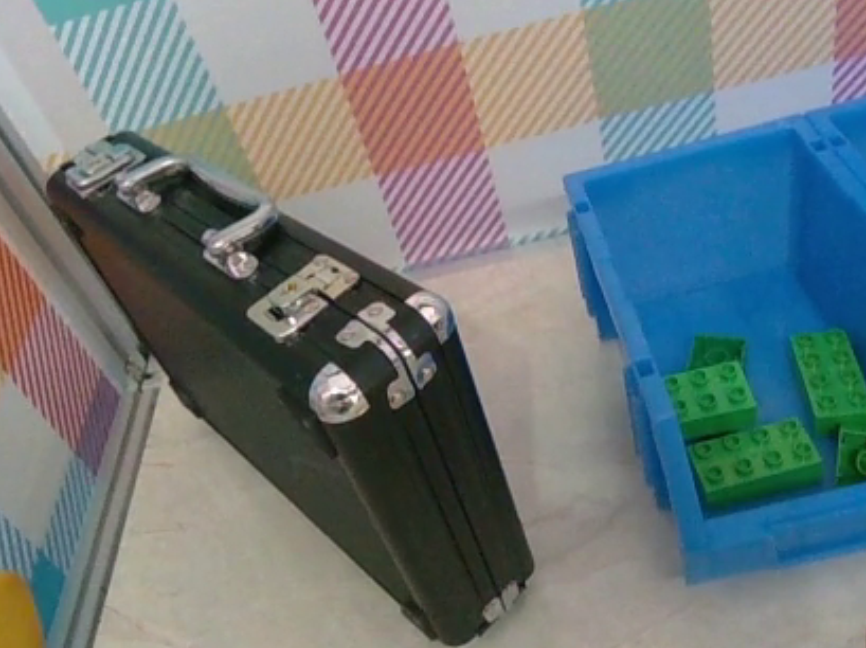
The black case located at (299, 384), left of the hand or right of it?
left

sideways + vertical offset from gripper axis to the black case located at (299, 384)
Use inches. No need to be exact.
2 to the left and 3 down

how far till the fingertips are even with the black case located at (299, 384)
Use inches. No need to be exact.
7

